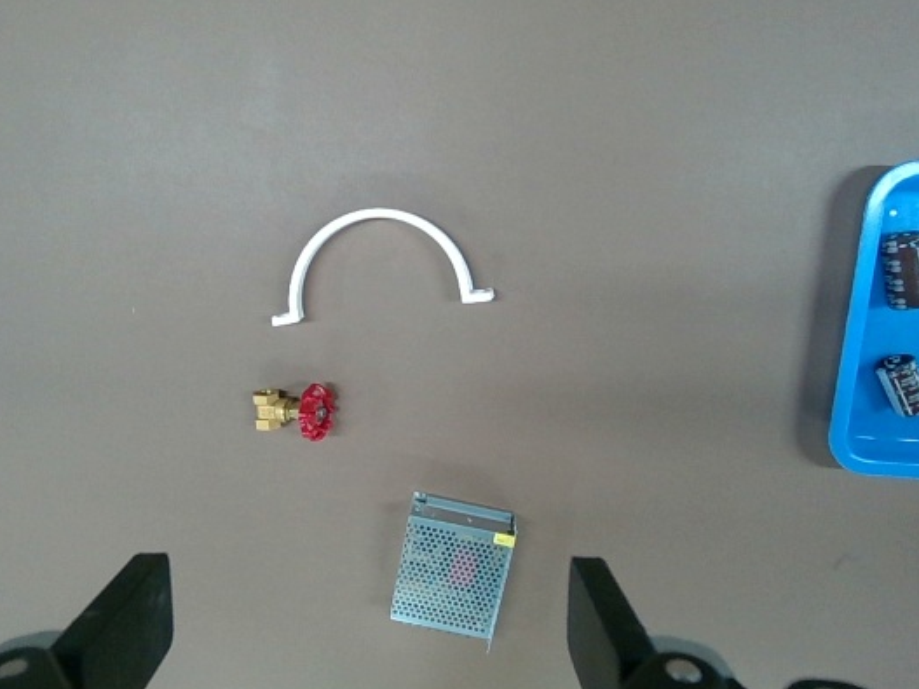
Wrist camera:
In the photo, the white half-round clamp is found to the right of the gripper.
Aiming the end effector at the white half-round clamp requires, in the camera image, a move up.
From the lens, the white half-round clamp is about 59 centimeters away.
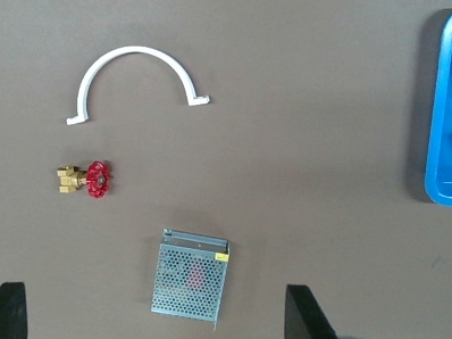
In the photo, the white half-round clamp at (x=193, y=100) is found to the right of the gripper.
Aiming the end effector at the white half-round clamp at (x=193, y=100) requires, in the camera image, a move up.
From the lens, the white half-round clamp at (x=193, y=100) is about 59 centimeters away.
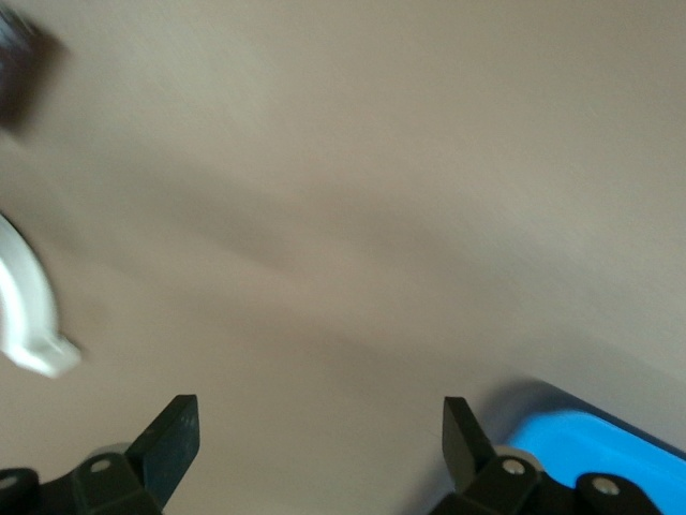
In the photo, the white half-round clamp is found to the left of the gripper.
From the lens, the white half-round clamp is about 24 centimeters away.
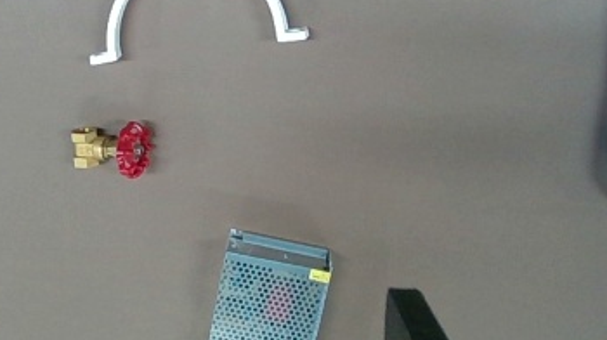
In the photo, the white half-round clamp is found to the right of the gripper.
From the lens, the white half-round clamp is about 59 centimeters away.
